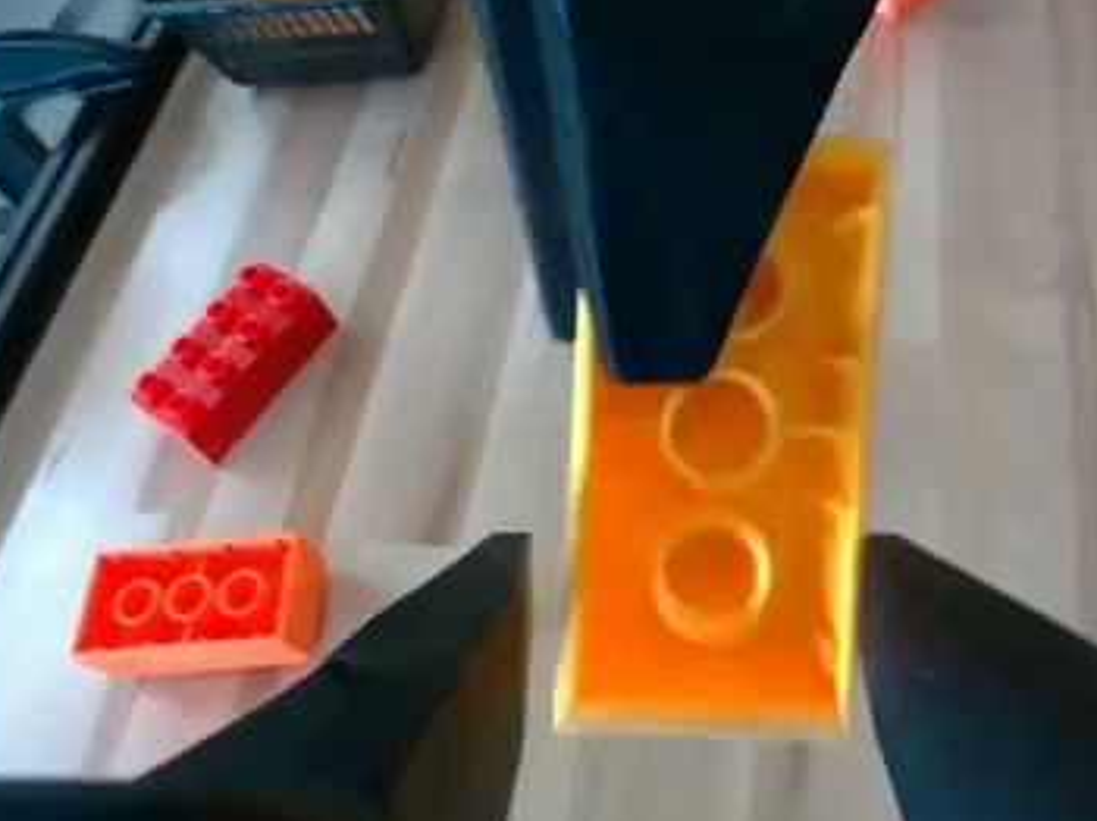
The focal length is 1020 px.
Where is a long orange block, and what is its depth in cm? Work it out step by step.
Pixel: (202, 606)
Opposite edges: (82, 619), (320, 596)
Apparent size = √((320 − 82)² + (619 − 596)²) = 239 px
True size ≈ 6.7 cm
Depth = focal length × true size / apparent size = 1020 × 6.7 / 239 = 28.6 cm
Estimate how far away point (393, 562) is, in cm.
29.9
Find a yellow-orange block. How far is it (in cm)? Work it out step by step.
Pixel: (716, 462)
Opposite edges: (576, 424), (864, 439)
Apparent size = √((864 − 576)² + (439 − 424)²) = 288 px
True size ≈ 2.8 cm
Depth = focal length × true size / apparent size = 1020 × 2.8 / 288 = 9.9 cm
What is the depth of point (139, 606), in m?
0.288
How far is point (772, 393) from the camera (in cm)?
9.8
